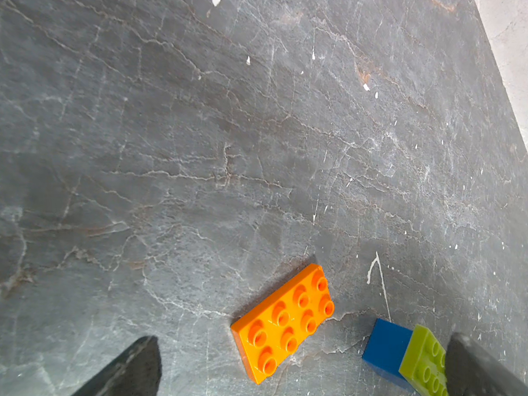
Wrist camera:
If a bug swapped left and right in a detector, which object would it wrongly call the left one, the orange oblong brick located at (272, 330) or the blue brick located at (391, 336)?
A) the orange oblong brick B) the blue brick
B

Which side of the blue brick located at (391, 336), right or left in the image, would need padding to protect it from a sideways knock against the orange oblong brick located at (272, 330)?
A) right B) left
B

